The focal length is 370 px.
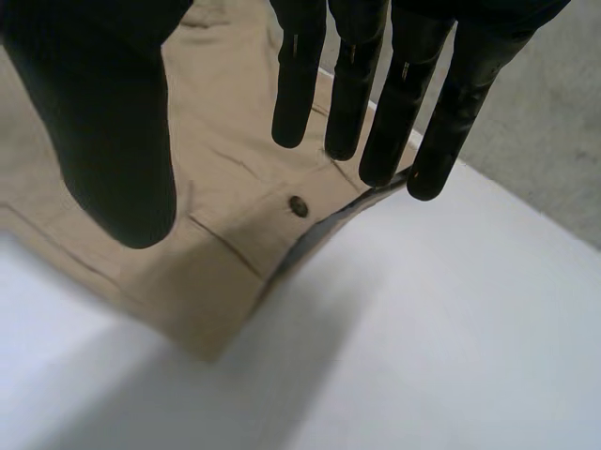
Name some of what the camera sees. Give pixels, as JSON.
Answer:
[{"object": "button", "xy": [297, 206]}]

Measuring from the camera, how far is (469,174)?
61.4 centimetres

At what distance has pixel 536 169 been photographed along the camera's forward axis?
61.3 centimetres

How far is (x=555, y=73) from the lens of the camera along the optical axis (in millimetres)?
558

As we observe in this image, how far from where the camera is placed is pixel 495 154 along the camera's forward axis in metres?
0.635

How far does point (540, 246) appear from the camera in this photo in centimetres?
51.6

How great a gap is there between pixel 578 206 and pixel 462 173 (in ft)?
0.649

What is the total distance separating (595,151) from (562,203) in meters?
0.093

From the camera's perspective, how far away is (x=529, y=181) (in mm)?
624

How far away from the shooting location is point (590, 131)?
22.08 inches

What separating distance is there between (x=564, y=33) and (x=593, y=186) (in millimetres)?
238

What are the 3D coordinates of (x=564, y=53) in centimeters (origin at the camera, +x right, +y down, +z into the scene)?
(39.8, -25.1, 54.5)

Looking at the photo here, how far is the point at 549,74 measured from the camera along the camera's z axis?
56.2 centimetres

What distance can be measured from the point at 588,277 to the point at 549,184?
0.178 meters

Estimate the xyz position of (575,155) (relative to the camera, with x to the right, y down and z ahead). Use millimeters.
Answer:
(440, -106, 580)
